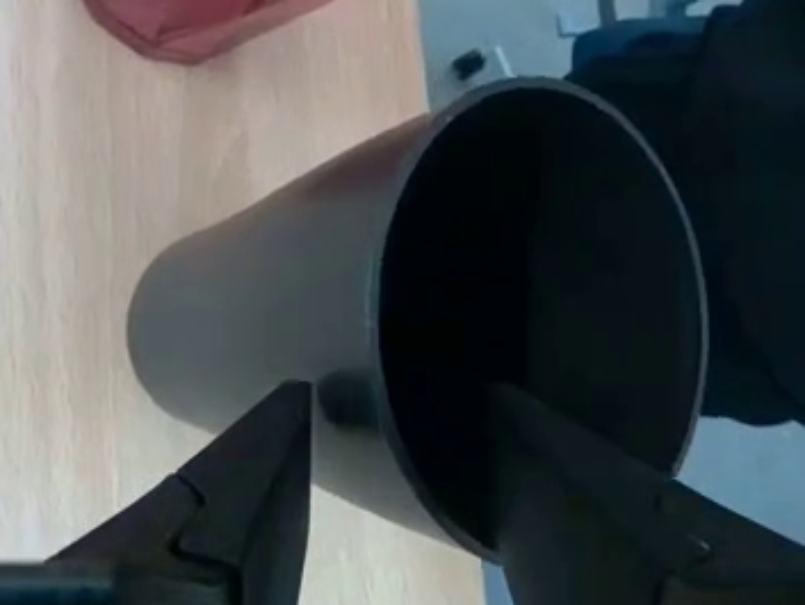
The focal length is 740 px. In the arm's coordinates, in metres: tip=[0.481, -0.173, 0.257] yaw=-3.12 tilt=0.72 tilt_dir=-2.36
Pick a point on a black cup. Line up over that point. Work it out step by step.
Black cup: at (288, 320)
Spot straight below the gripper: (178, 404)
Offset right in the picture ≈ -0.014 m (measured parallel to the ground, though from here the point appears right of the landing spot)
Offset up in the picture ≈ 0.015 m
Picture right, in the arm's axes = (cos(yaw), sin(yaw)) = (cos(-3.12), sin(-3.12)) = (-1.000, -0.022)
Picture up, in the arm's axes = (-sin(yaw), cos(yaw)) = (0.022, -1.000)
Move = offset right · picture right + offset up · picture up = -0.014 · (-1.000, -0.022) + 0.015 · (0.022, -1.000) = (0.014, -0.015) m
New position = tip + move = (0.481, -0.173) + (0.014, -0.015) = (0.495, -0.188) m
Length of the move = √(0.014² + (-0.015)²) = 0.021 m
Lined up before moving (within 0.02 m)? 0.021 ≥ 0.02, so no
